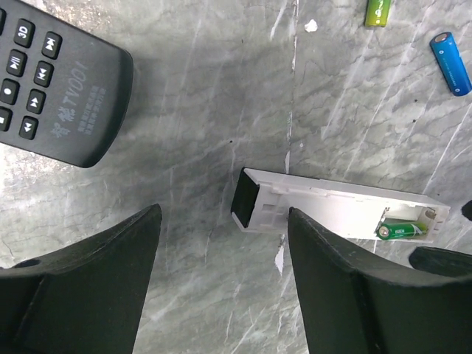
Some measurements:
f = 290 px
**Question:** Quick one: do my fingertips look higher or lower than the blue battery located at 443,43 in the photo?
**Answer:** lower

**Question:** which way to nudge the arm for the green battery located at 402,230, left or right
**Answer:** right

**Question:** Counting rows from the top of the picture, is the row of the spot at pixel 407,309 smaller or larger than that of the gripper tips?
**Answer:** larger

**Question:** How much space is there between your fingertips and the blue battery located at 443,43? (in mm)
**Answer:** 157mm

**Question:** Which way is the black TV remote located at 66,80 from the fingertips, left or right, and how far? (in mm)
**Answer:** left by 52mm

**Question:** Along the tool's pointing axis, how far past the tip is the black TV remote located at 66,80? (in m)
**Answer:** 0.006m

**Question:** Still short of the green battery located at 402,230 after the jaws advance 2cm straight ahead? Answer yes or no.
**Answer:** no

